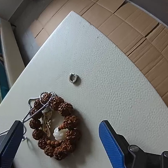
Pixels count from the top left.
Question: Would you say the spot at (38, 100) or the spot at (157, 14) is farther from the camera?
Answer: the spot at (157, 14)

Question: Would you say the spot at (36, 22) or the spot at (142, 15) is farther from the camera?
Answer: the spot at (36, 22)

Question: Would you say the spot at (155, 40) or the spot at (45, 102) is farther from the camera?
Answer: the spot at (155, 40)

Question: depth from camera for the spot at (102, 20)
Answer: approx. 692 mm

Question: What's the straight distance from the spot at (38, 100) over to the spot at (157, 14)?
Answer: approx. 665 mm

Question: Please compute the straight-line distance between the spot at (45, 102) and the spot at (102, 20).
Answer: approx. 676 mm

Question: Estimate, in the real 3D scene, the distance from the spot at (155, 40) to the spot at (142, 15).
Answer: approx. 167 mm

